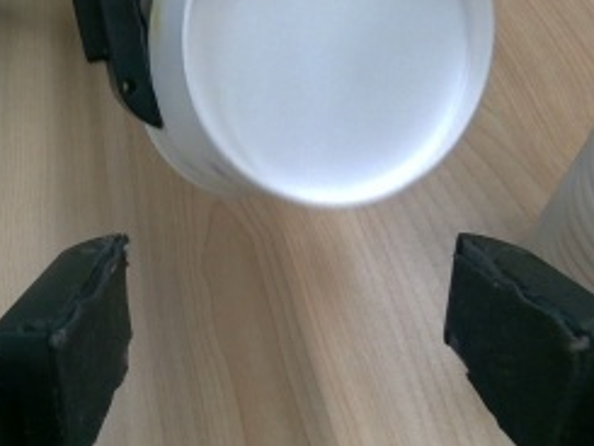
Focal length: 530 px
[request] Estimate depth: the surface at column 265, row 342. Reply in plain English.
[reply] 0.195 m.
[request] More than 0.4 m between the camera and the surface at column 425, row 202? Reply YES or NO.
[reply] NO
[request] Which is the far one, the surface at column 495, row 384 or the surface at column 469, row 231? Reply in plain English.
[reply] Farther: the surface at column 469, row 231
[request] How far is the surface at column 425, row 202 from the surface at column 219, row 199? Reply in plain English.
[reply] I'd say 0.087 m.
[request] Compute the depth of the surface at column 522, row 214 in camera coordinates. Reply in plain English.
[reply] The depth is 0.218 m.
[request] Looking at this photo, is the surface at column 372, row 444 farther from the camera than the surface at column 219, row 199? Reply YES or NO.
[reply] NO
